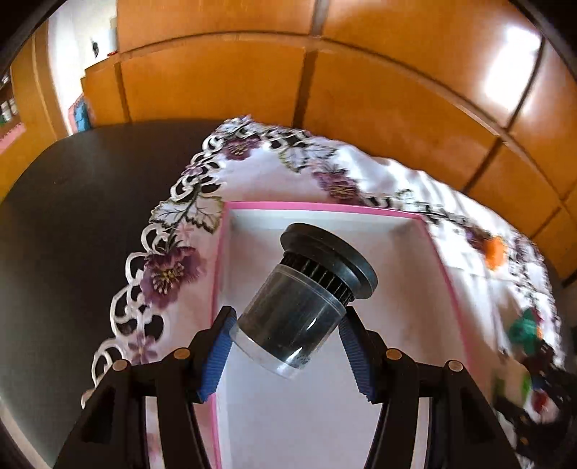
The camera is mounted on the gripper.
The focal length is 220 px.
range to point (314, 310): 9 centimeters
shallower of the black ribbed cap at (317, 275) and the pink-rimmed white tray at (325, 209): The black ribbed cap
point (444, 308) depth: 15 centimeters
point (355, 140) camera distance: 34 centimeters
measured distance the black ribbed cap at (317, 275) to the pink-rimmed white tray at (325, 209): 10 centimeters
